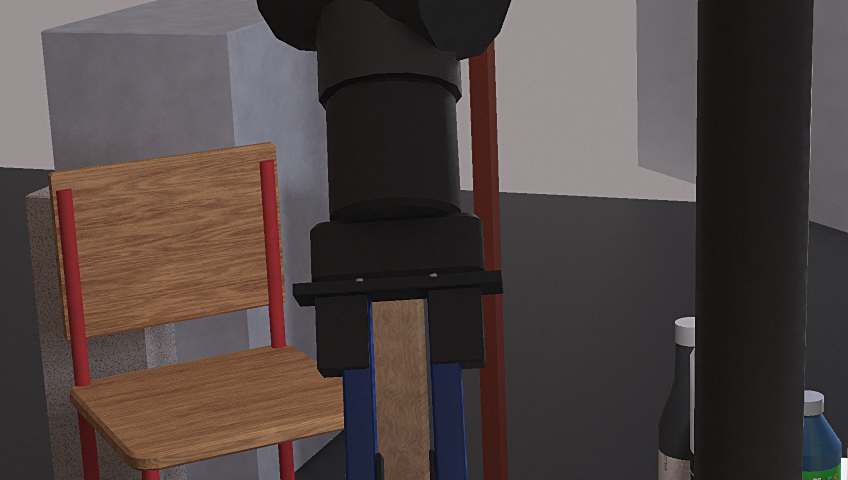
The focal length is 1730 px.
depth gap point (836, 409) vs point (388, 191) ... 3.32m.
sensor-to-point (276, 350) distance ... 3.26m.
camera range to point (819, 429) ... 1.54m.
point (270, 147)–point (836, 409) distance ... 1.66m.
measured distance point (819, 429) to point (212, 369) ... 1.79m.
